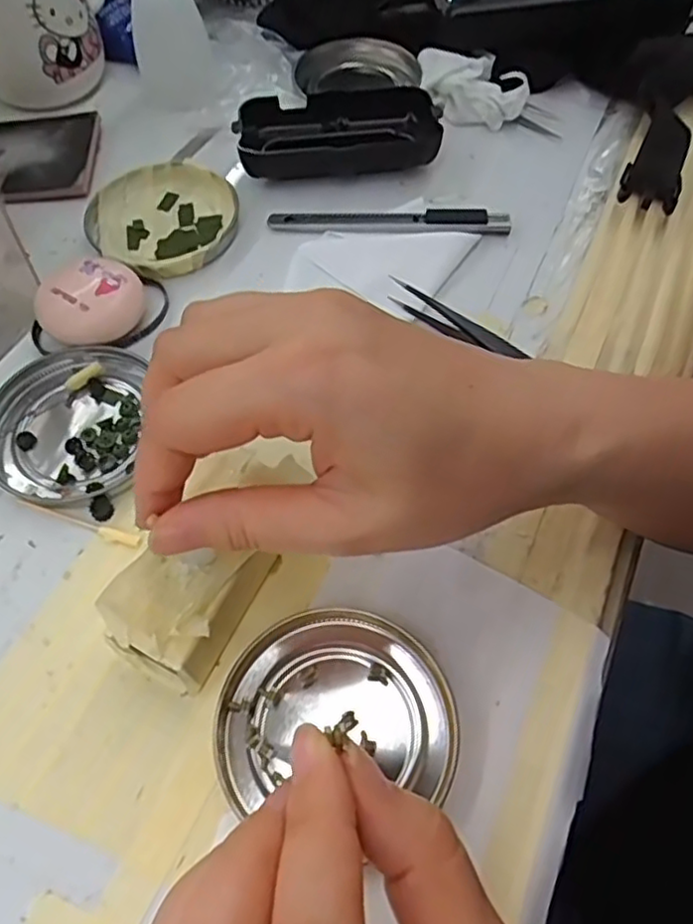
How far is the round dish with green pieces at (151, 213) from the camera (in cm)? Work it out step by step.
Edges: (83, 220), (238, 220)
Physical span ≈ 8.2 cm
Apparent span = 238 - 83 = 155 px
Focal length ≈ 670 px
Depth = focal length · physical span / apparent span = 670 · 8.2 / 155 = 35.4 cm
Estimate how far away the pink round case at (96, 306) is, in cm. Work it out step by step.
Edges: (34, 301), (145, 301)
Physical span ≈ 5.2 cm
Apparent span = 145 - 34 = 111 px
Depth = focal length · physical span / apparent span = 670 · 5.2 / 111 = 31.4 cm
